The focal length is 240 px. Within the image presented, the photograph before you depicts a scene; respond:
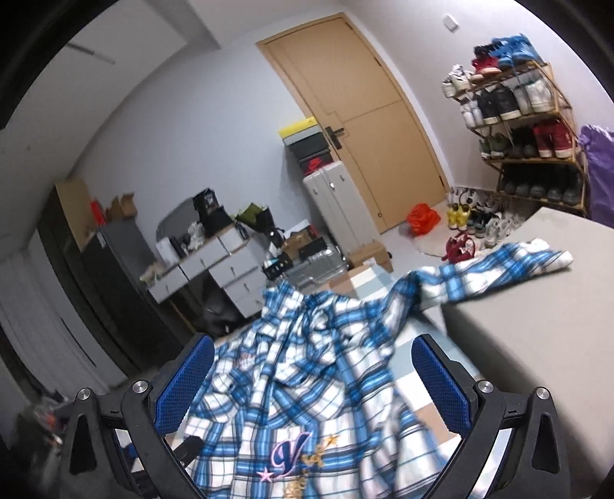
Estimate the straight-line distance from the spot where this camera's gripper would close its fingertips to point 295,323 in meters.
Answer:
0.407

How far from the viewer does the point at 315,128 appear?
1260 millimetres

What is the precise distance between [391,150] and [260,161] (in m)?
1.007

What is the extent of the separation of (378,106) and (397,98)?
0.612ft

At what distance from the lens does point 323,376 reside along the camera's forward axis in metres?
0.350

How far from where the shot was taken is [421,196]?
1.755 m

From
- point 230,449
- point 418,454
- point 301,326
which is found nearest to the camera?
point 418,454

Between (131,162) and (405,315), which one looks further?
(131,162)

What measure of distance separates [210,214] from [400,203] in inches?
55.83

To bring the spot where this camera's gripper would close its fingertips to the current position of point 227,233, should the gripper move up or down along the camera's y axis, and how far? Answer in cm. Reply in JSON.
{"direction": "up", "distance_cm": 24.5}

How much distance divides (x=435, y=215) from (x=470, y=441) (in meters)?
1.687

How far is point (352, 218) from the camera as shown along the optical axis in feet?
4.488

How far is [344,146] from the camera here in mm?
1614

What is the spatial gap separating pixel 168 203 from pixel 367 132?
1.716 metres

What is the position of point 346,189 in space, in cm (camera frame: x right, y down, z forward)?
(18.6, -44.2, 130.5)

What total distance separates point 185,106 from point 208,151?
1.662 feet

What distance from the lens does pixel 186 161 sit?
1.586m

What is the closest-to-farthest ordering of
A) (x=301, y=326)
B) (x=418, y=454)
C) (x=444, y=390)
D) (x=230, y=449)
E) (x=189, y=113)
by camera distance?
(x=444, y=390)
(x=418, y=454)
(x=230, y=449)
(x=301, y=326)
(x=189, y=113)

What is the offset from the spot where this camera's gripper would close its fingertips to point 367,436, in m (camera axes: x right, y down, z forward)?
(0.061, 0.163, 0.092)

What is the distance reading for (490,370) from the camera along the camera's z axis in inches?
7.73

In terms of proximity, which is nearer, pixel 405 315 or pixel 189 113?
pixel 405 315

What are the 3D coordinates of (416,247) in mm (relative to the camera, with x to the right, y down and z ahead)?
(636, -122, 1380)

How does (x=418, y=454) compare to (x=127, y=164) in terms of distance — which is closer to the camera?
(x=418, y=454)

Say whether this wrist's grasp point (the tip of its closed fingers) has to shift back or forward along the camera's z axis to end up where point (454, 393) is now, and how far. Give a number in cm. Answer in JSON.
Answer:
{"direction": "back", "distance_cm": 6.3}

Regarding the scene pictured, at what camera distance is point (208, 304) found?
5.494ft

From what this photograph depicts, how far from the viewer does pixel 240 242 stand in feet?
4.847

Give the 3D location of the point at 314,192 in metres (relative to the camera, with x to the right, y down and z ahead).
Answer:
(0.006, -0.424, 1.309)
